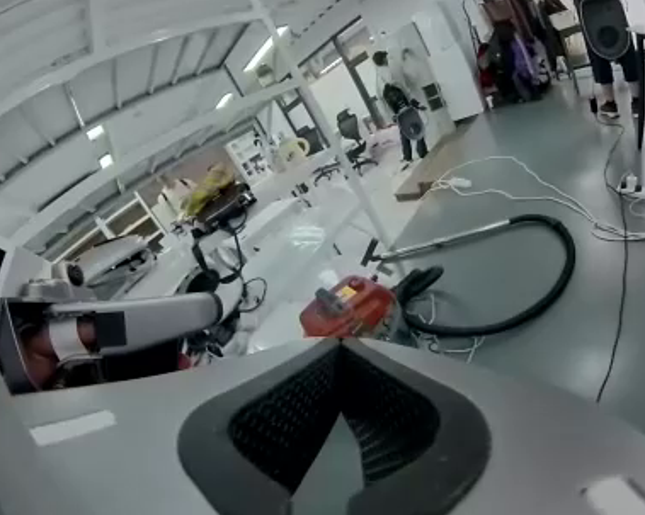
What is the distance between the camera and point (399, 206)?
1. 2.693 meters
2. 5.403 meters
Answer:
1
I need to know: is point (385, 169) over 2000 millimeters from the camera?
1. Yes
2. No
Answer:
1
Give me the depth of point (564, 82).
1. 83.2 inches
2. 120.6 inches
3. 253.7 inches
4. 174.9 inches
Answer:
1
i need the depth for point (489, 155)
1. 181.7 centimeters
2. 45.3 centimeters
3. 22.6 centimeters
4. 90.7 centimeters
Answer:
1
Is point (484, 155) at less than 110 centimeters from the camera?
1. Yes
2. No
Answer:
2
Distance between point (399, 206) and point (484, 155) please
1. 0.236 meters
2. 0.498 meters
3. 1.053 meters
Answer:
3
